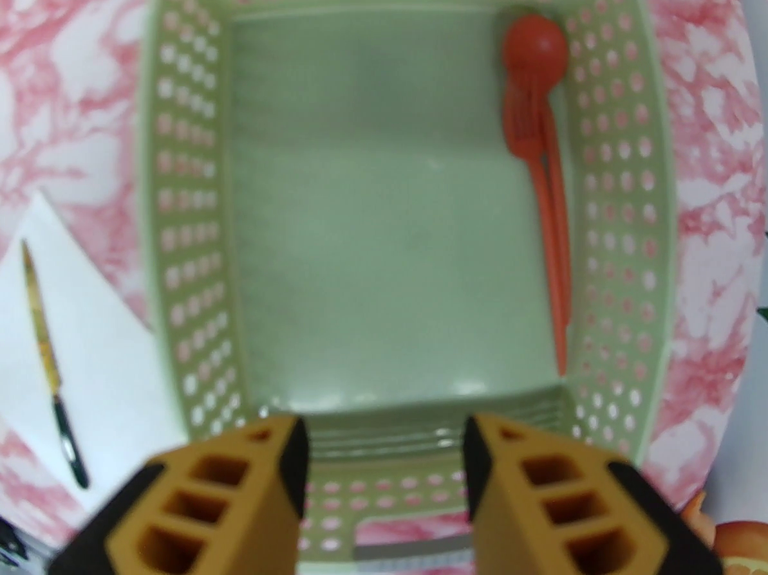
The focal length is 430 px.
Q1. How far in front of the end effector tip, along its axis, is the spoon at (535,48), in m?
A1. About 0.165 m.

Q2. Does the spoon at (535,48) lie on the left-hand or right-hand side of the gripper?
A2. Right.

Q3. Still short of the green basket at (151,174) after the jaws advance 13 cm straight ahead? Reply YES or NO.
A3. NO.

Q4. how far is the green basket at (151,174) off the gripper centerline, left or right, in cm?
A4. Left: 9.2 cm.

